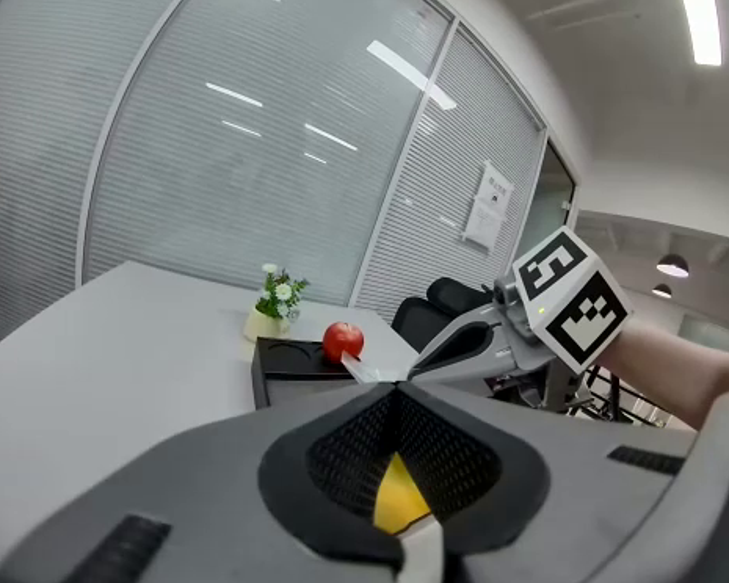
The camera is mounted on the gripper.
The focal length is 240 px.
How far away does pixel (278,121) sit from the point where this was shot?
71.7 cm.

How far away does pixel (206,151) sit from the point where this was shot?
66.5 cm.

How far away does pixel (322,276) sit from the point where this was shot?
100.9 cm.

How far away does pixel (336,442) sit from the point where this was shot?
7.0 cm.

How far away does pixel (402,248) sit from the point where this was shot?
112.3 cm.

